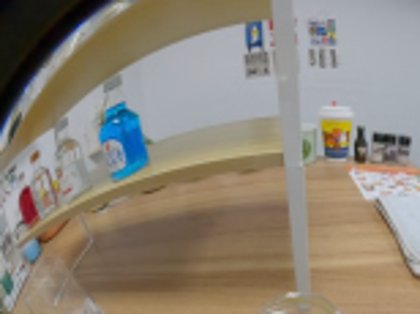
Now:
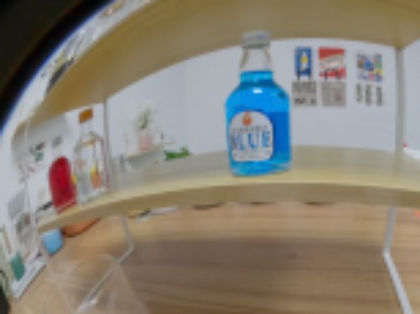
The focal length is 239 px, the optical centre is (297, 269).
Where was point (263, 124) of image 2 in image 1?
[116, 145]
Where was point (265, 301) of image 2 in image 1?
[181, 267]
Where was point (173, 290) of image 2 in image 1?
[118, 269]
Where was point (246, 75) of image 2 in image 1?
[107, 112]
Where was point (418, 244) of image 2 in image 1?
[338, 197]
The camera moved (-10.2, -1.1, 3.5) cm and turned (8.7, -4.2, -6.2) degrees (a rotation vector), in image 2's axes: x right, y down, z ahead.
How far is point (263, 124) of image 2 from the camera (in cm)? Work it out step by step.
Same point in image 1: (116, 145)
Lens distortion: too large to triangulate
Estimated depth ≈ 11.2 cm
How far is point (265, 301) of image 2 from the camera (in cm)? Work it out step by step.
Same point in image 1: (181, 267)
Lens distortion: too large to triangulate
Estimated depth ≈ 27.7 cm
